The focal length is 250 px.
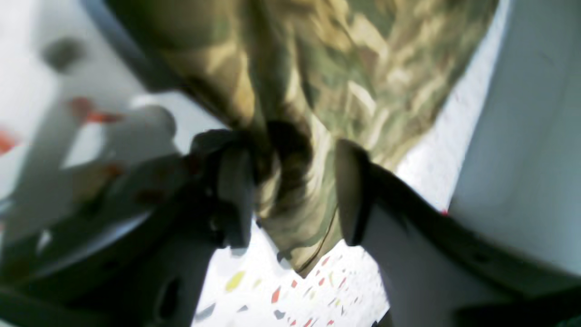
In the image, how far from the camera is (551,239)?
0.483m

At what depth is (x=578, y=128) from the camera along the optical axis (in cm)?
38.4

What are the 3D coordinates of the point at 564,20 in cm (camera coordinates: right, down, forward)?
(38.6, -20.3, 34.1)

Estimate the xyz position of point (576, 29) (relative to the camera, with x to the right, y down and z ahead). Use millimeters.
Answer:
(403, -190, 341)

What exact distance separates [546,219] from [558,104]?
9.12 inches

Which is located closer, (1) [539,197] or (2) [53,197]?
(2) [53,197]

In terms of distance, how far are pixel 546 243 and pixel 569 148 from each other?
211 millimetres

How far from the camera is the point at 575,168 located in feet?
1.343

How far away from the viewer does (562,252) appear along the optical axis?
0.478 meters

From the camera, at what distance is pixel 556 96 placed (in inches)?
15.20

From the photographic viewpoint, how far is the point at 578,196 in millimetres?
424

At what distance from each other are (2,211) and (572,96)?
1.990 feet

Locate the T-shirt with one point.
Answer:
[295,91]

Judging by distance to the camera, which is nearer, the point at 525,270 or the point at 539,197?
the point at 525,270

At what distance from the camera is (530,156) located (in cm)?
44.6

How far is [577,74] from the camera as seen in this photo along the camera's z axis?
0.359 m
